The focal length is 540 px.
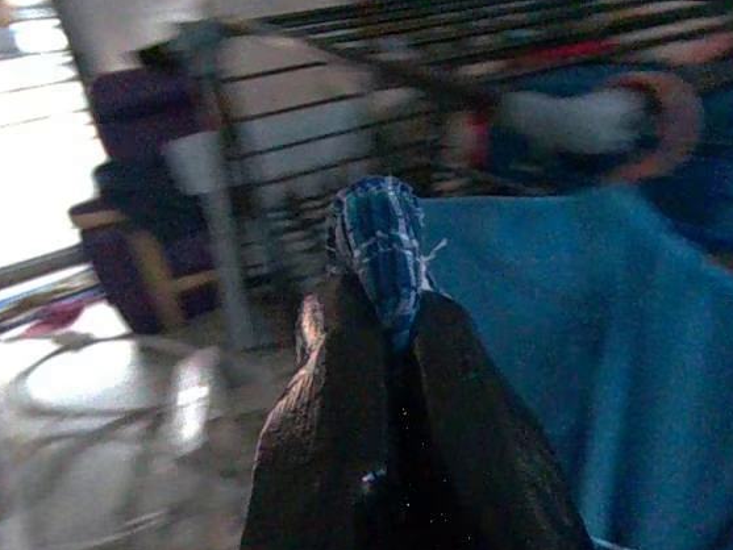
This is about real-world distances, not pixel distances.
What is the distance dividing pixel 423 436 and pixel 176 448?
100.6cm

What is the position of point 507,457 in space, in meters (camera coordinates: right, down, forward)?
(0.016, 0.021, 0.060)

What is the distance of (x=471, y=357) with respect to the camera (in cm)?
7.2

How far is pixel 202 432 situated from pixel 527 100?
894 mm

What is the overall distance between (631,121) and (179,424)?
951 millimetres

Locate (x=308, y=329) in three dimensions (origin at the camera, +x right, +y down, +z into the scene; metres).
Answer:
(-0.010, 0.009, 0.087)

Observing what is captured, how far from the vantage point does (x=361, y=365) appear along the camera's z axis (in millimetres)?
69

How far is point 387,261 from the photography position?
3.29 inches

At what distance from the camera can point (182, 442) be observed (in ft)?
3.183

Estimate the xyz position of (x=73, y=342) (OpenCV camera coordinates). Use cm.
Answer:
(-65.4, 15.1, 116.1)

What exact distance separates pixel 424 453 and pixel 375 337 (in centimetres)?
1.8

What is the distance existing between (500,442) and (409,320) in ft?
0.078

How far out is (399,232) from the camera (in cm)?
8.7

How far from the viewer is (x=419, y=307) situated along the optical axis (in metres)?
0.081

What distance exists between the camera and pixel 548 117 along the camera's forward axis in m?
0.299

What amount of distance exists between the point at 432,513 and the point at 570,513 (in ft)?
0.050

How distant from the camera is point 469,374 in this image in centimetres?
6.9

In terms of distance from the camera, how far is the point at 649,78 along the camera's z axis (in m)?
0.309
